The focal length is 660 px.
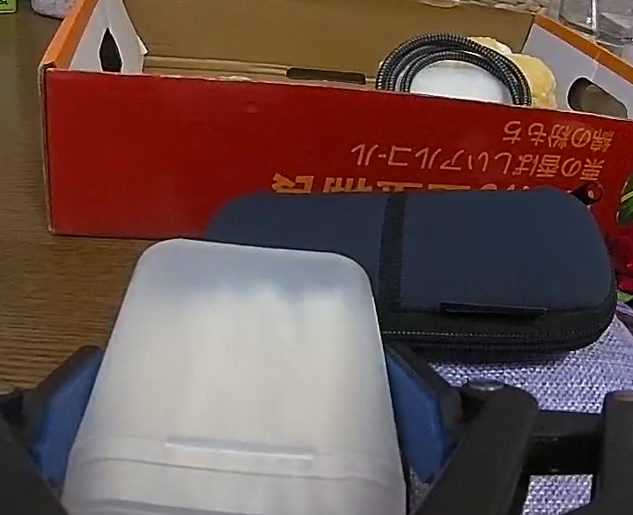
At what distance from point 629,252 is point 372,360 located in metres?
0.204

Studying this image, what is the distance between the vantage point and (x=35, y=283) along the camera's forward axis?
0.231 metres

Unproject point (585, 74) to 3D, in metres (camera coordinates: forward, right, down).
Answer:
(0.419, 0.189, -0.122)

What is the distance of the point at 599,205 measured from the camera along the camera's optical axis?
0.297m

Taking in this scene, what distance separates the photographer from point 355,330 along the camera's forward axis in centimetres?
12.6

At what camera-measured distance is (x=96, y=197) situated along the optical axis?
0.246 m

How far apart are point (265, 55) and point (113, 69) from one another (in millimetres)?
152

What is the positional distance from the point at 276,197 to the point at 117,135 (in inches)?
2.50

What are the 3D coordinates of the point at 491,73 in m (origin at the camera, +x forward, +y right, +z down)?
(0.364, 0.104, -0.104)

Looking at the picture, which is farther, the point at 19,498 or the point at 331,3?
the point at 331,3

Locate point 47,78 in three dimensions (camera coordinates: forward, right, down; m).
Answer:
(0.215, -0.096, -0.063)

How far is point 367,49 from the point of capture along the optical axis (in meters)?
0.466

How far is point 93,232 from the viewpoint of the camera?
0.843ft

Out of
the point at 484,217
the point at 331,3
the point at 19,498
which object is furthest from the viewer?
the point at 331,3

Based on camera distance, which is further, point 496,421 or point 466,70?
point 466,70

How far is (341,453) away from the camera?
103 mm

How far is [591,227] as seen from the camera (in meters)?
0.211

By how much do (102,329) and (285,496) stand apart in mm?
140

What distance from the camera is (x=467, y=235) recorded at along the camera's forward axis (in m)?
0.208

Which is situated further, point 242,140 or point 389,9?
point 389,9

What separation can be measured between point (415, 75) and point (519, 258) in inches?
7.42

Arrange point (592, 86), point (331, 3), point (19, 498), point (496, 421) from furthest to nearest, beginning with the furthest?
point (331, 3)
point (592, 86)
point (496, 421)
point (19, 498)

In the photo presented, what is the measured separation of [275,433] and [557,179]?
0.725ft
